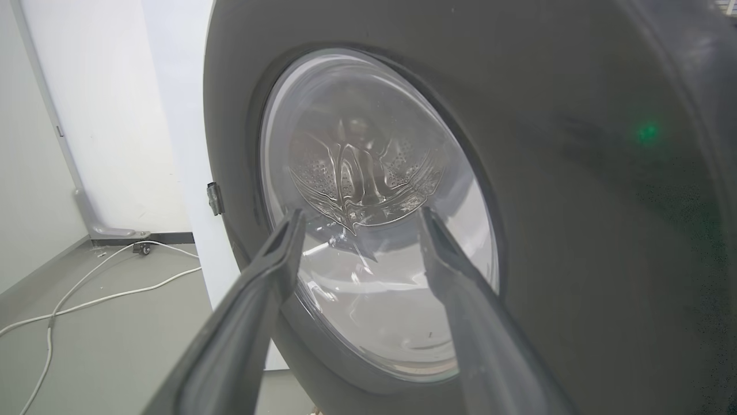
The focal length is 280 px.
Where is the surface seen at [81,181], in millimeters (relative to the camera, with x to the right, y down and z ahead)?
(-1026, -62, 982)

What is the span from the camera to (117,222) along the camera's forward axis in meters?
1.06

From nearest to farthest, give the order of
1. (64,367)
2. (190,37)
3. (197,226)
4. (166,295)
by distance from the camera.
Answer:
1. (190,37)
2. (197,226)
3. (64,367)
4. (166,295)

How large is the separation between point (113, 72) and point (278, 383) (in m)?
1.03

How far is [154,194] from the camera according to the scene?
3.393ft

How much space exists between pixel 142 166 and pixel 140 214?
0.658 feet

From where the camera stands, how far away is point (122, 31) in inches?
32.03

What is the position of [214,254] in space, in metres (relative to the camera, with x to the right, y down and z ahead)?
(-0.258, 0.094, 0.480)

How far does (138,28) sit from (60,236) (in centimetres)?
73.6

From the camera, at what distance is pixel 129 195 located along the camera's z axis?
3.353 feet

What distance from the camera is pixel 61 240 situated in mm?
920

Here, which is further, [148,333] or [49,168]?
[49,168]

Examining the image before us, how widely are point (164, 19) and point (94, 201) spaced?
103.9 centimetres

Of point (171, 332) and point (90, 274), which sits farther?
point (90, 274)

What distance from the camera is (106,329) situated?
737 millimetres

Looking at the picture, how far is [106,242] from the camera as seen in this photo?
1.06m

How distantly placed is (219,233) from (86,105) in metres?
0.87

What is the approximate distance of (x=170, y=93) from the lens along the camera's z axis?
373mm

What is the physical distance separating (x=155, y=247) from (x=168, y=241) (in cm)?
5.0

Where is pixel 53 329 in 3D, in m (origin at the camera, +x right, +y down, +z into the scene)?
(-0.855, 0.358, 0.722)

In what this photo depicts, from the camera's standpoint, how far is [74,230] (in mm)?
973

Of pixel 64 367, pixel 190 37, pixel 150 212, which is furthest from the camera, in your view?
pixel 150 212

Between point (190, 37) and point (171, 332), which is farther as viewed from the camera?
point (171, 332)
